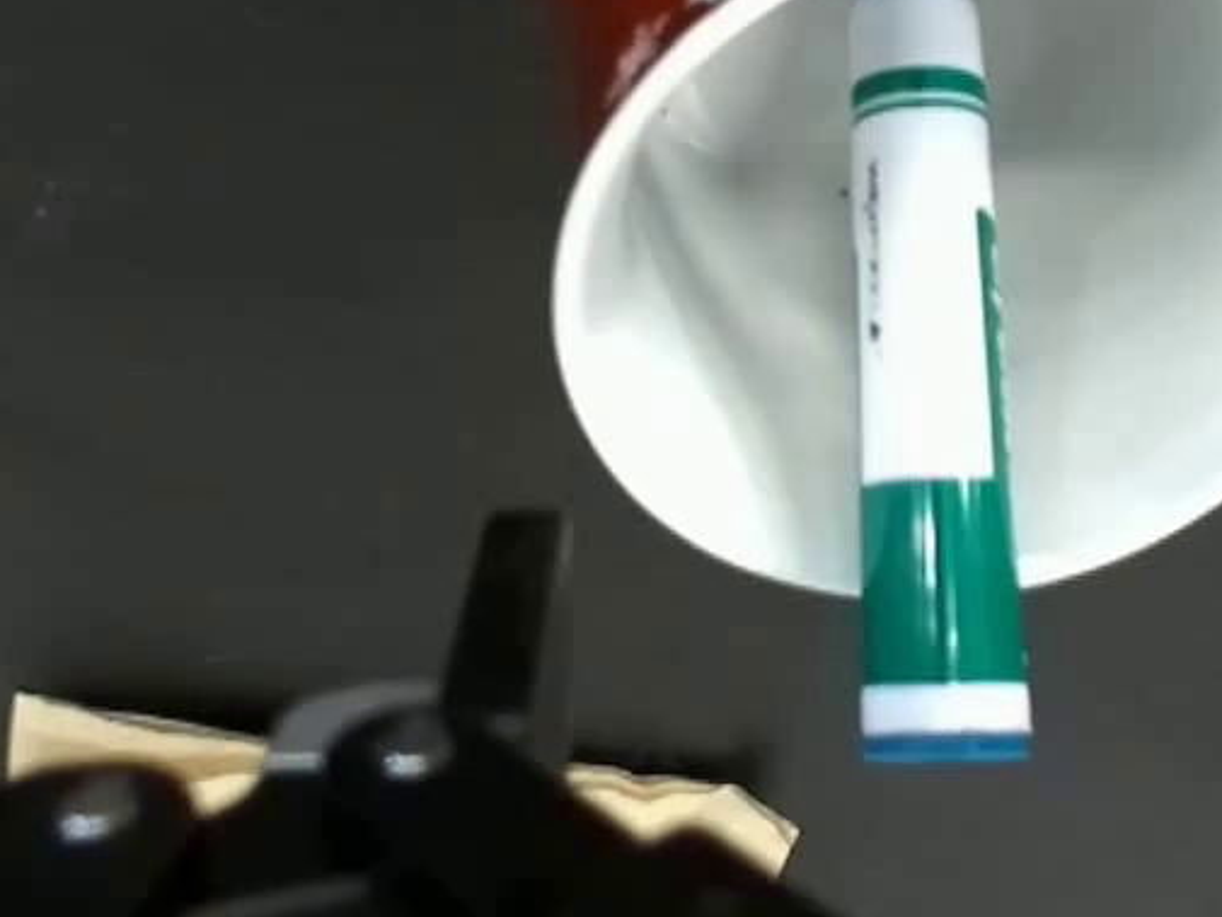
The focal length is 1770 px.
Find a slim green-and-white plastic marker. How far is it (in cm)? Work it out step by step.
Location: (942, 584)
Opposite edges: (861, 353), (1001, 350)
Apparent size = sqrt((1001 - 861)**2 + (353 - 350)**2) = 140 px
Actual size ~ 1.7 cm
Distance = focal length * actual size / apparent size = 1770 * 1.7 / 140 = 21.5 cm
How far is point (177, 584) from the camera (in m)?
0.340
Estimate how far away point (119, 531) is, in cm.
33.0
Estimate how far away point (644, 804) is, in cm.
38.4
